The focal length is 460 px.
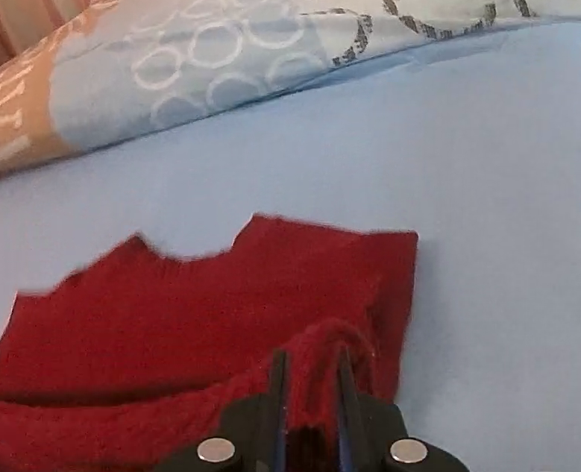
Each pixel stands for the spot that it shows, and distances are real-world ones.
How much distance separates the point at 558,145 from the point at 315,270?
0.942 feet

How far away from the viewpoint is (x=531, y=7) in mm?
578

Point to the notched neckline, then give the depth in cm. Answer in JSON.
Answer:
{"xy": [192, 268], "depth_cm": 43.3}

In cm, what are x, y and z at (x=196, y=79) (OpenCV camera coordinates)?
(-14.7, -24.4, 68.0)

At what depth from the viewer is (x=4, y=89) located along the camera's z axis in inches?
31.58

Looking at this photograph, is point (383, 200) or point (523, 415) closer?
point (523, 415)

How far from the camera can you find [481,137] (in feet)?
1.520

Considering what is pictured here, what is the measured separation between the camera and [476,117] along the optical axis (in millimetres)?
492

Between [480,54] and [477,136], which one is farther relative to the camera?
[480,54]

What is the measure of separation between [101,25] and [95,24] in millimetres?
64

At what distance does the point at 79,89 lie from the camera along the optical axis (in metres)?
0.730

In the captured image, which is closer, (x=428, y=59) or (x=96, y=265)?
(x=96, y=265)

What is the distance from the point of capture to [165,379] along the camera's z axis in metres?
0.343

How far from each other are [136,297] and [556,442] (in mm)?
373

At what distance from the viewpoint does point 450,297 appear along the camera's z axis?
1.082 feet

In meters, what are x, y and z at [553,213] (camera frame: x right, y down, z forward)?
(0.227, -0.021, 0.354)

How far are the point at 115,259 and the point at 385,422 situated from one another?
0.445 m

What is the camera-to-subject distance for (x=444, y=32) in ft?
1.985
